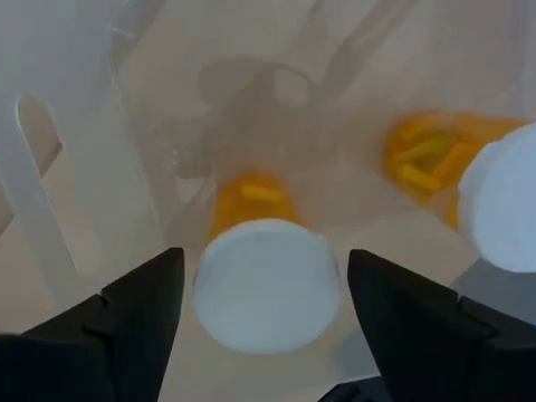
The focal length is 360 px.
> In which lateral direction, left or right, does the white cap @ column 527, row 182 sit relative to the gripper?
Right!
